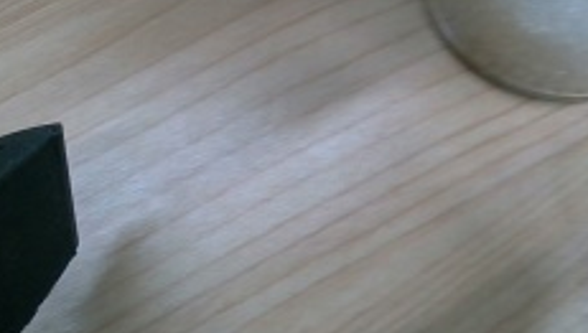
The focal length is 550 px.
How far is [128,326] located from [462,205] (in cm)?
6.1

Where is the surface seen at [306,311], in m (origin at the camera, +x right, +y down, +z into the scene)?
(0.002, 0.024, 0.094)

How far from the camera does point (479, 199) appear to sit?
0.102m

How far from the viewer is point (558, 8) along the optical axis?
0.092 m

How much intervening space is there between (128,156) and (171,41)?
26mm

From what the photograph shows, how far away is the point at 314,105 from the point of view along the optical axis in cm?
10.7

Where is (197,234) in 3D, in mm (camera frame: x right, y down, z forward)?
(-17, 12, 97)

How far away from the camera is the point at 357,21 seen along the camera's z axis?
0.377 ft

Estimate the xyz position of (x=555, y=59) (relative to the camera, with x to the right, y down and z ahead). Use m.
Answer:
(0.048, -0.020, 0.101)

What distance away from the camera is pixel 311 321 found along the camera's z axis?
0.306 feet

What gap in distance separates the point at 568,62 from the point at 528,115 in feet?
0.042

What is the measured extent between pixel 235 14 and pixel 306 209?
0.147ft

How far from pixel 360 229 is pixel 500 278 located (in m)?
0.025

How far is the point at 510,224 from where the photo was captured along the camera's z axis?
10.1 cm

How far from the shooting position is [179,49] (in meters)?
0.110

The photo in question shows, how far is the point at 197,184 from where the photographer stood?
3.96 inches

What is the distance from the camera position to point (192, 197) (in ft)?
0.327

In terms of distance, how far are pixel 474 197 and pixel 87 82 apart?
7.7cm
